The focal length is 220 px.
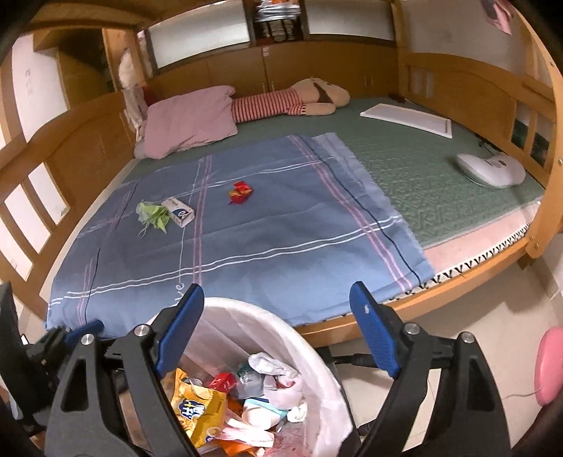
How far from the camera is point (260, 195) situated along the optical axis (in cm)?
52.8

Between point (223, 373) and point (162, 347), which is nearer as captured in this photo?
point (162, 347)

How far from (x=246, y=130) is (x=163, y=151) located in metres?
0.427

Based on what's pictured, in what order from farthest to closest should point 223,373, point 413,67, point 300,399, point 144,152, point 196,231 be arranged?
point 413,67 > point 144,152 > point 196,231 > point 223,373 > point 300,399

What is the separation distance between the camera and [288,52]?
3.675 feet

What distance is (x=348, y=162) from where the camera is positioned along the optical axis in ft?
1.941

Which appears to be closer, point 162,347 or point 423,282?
point 162,347

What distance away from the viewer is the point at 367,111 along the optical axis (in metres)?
1.010

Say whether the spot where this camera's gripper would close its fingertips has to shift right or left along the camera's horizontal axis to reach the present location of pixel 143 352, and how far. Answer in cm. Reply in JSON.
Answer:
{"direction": "left", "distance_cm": 5.2}

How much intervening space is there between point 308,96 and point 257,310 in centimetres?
117.2

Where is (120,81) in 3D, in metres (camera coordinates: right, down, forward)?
(-1.229, -1.139, 1.031)

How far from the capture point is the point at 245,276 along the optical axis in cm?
36.2

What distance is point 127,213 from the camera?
22.99 inches

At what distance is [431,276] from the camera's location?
0.298 m

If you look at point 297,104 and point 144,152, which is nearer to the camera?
point 144,152

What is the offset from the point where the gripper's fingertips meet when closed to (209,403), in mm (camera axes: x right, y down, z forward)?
(-85, 176, 59)

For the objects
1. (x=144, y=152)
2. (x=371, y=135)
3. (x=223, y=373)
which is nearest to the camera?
(x=223, y=373)

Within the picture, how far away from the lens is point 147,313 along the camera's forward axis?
322 mm

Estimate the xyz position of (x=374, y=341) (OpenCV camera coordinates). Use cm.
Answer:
(4.4, 5.2, 8.3)

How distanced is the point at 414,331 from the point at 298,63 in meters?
1.629

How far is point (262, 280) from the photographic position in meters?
0.351

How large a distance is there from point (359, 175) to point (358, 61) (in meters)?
1.322

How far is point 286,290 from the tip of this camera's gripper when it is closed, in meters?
0.213

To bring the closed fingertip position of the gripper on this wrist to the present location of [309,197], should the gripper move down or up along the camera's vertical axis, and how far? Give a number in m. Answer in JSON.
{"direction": "up", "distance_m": 0.109}

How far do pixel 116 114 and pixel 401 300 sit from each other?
143.0 cm

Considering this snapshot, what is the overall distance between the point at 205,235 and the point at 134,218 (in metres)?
0.298

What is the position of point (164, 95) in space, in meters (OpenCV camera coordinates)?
(-0.829, -0.962, 1.191)
